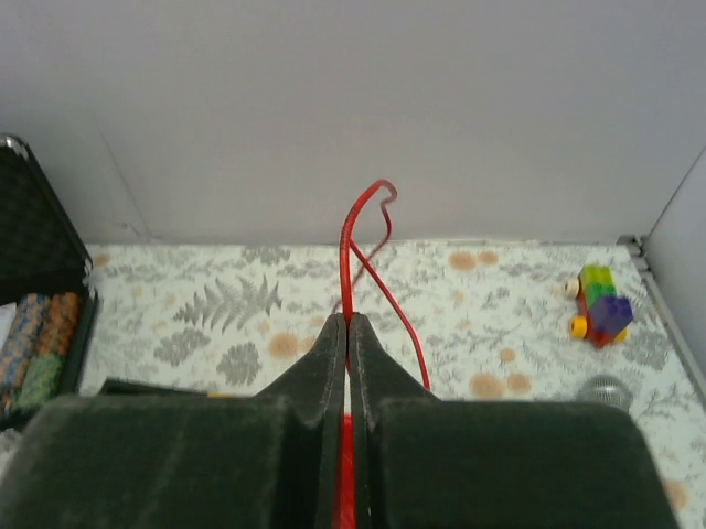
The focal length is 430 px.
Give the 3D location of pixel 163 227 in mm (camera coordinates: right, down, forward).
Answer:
(-308, -68, 701)

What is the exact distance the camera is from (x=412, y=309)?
0.603 m

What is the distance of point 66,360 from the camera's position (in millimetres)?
544

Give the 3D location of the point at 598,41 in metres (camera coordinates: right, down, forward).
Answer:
(0.262, -0.244, 0.458)

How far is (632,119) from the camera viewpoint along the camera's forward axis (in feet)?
1.723

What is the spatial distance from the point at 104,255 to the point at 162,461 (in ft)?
2.545

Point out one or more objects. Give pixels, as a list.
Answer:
- single red cable (345, 245)

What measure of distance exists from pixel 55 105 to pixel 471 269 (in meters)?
0.598

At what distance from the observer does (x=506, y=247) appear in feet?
2.192

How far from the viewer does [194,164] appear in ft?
1.982

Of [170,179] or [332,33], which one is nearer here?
[332,33]

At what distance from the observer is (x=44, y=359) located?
1.737ft

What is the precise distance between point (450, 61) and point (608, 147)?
9.64 inches

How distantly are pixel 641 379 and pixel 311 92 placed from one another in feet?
1.737

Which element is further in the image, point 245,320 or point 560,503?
point 245,320

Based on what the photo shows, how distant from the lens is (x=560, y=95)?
508mm

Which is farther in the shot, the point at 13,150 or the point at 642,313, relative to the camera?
the point at 642,313

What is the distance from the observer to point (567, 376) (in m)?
0.528
